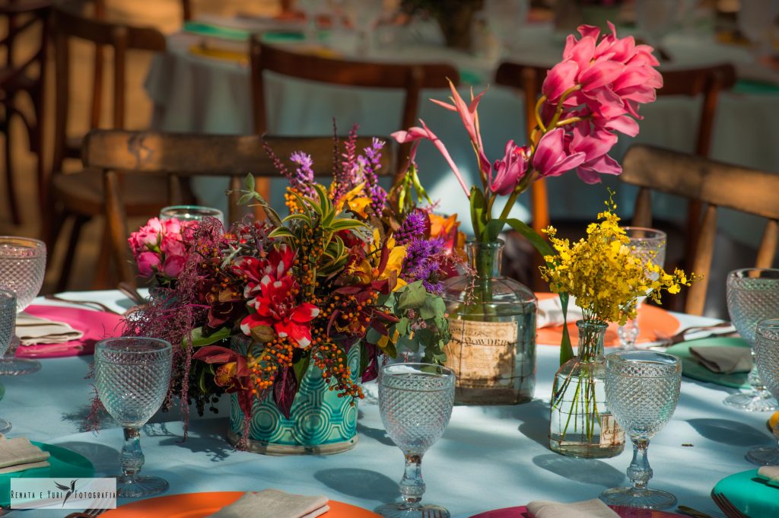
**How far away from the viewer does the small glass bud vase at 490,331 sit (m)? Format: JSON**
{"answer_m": 1.92}

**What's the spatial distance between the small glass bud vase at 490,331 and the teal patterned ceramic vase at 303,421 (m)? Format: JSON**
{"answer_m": 0.26}

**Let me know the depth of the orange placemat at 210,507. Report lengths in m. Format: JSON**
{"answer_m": 1.65}

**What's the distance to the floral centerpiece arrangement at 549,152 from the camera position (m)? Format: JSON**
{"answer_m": 1.85}

